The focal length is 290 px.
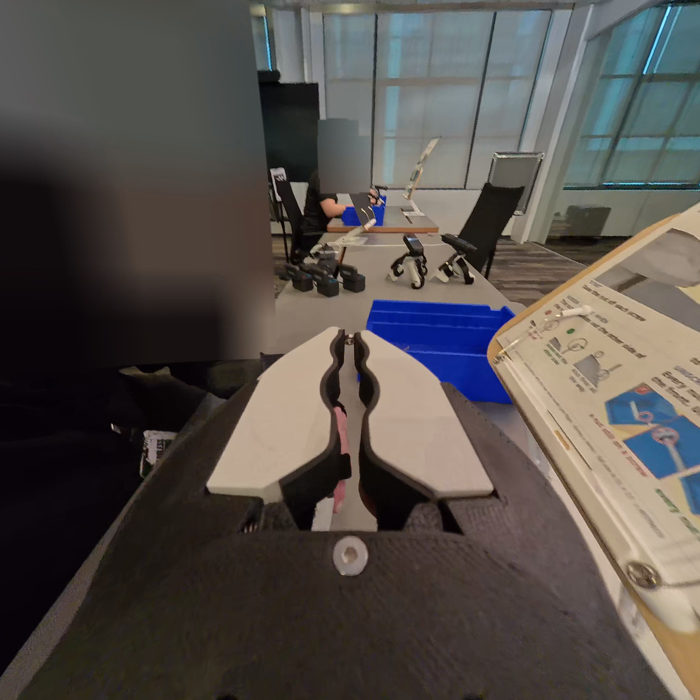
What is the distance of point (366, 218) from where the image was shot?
5.314ft

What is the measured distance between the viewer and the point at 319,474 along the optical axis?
7.0 cm

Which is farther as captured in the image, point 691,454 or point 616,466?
point 616,466

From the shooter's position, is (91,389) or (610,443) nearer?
(610,443)

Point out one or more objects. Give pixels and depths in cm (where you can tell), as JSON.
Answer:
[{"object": "small metal nut", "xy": [349, 339]}, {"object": "tilted instruction board", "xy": [606, 397], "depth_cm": 22.2}]

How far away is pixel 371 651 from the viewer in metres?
0.04

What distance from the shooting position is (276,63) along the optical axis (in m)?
3.93

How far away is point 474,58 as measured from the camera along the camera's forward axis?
4.05m

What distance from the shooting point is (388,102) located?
430.6 cm

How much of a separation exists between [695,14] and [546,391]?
262.62 inches

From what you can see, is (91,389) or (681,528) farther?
(91,389)

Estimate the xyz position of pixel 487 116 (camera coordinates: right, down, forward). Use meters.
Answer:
(2.049, -3.462, 4.361)

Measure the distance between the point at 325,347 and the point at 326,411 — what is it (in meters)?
0.03

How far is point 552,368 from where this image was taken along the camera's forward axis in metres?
0.27

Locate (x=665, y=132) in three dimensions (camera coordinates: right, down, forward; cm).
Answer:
(442.6, -304.1, 411.4)

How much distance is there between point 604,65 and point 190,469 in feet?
20.65

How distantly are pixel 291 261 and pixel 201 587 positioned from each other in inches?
104.67

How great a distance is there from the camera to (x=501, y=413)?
1.598 ft
